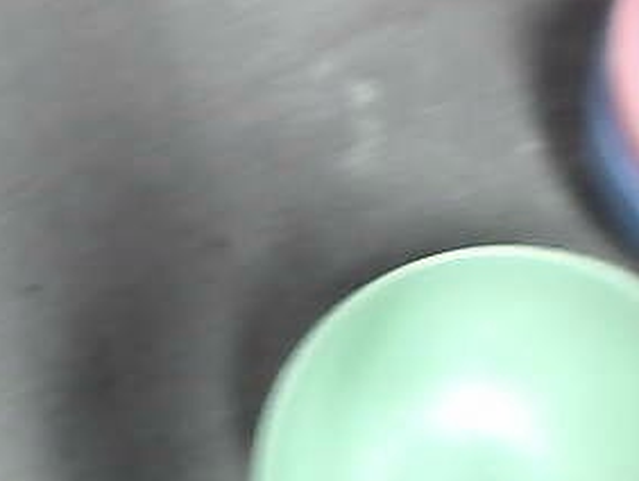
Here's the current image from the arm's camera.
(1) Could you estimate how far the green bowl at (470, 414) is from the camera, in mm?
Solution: 369mm
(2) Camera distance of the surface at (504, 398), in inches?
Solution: 14.5in
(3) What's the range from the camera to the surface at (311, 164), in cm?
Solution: 41.7cm
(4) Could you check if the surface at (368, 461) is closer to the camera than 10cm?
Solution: no
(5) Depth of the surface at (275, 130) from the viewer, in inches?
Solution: 16.6in
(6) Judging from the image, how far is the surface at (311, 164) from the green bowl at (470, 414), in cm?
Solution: 11.9cm
